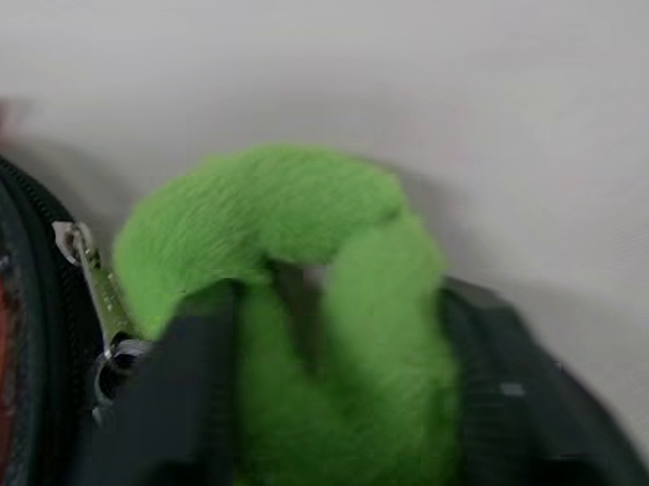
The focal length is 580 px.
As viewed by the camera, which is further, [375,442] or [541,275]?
[541,275]

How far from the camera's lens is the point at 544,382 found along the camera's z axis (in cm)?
6.9

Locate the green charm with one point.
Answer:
(296, 334)

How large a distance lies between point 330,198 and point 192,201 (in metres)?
0.023

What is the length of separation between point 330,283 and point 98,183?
0.074 m

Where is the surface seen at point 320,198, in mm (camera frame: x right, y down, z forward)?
(-1, -7, 95)

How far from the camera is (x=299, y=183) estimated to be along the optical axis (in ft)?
0.314

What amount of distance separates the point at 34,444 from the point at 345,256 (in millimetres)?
60

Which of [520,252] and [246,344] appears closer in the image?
[246,344]

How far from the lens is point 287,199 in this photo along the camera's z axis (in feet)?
0.313

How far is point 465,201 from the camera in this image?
0.123 m

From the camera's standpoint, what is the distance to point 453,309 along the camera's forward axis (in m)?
0.080

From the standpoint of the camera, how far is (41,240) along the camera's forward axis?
0.328 ft

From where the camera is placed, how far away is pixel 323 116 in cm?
13.6

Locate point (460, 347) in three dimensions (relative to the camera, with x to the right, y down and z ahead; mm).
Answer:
(17, 14, 76)

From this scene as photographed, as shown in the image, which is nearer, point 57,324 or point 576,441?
point 576,441

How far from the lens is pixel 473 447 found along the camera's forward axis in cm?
7.4
